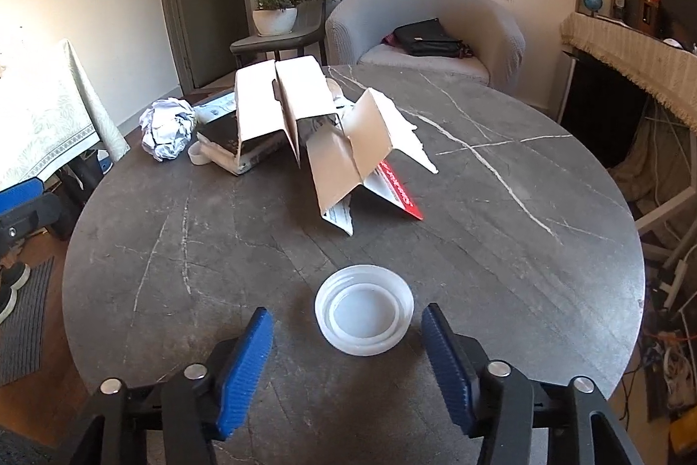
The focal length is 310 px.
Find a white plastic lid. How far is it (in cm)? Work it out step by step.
Position in the image: (365, 318)
Opposite edges: (314, 310), (414, 310)
Size in pixels = 414 - 314 = 100 px
True size ≈ 4.3 cm
Depth = focal length × true size / size in pixels = 310 × 4.3 / 100 = 13.3 cm
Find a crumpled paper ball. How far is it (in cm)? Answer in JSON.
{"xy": [168, 130], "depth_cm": 22.0}
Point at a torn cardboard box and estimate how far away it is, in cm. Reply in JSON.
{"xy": [297, 112], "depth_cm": 16.5}
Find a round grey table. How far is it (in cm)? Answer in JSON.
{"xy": [497, 243], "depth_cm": 15.6}
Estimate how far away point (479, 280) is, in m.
0.139
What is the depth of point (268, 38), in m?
1.219
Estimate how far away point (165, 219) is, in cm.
18.4
